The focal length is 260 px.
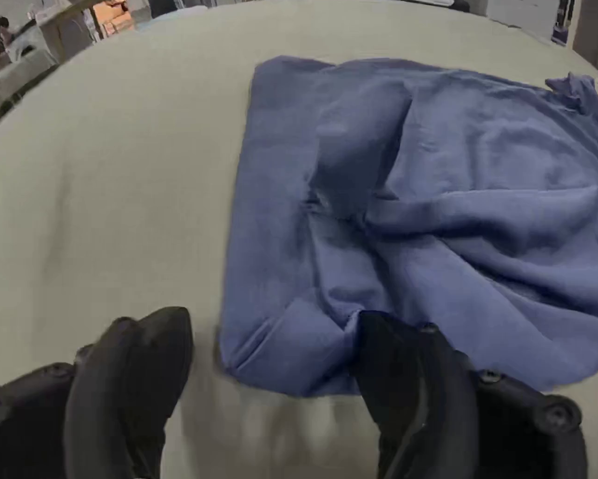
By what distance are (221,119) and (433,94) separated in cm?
18.9

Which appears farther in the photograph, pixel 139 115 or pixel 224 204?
pixel 139 115

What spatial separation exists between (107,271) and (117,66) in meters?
0.47

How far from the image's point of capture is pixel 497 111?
0.595ft

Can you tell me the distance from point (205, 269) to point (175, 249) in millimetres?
23

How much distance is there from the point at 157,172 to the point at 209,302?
111 millimetres

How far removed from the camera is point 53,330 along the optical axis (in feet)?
0.35

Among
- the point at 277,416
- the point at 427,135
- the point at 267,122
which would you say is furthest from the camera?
the point at 267,122

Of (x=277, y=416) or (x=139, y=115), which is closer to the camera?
(x=277, y=416)

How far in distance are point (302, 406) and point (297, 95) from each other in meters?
0.22

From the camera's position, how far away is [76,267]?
13.0 cm

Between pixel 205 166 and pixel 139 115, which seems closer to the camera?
pixel 205 166

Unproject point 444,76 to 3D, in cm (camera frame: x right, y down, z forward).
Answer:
(15.3, -15.5, 20.7)

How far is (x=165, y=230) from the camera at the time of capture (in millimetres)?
144

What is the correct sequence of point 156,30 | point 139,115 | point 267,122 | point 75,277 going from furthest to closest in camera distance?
point 156,30
point 139,115
point 267,122
point 75,277

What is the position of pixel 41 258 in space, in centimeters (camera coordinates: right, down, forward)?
(-18.5, 2.3, 13.1)

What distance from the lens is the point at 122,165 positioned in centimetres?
17.9

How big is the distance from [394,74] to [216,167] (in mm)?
192

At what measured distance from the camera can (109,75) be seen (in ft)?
1.05

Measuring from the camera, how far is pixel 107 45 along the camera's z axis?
504 millimetres

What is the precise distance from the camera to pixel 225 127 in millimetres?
195

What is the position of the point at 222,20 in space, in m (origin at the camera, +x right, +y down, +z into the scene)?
(-0.165, -0.491, 0.439)

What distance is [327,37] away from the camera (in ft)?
1.02
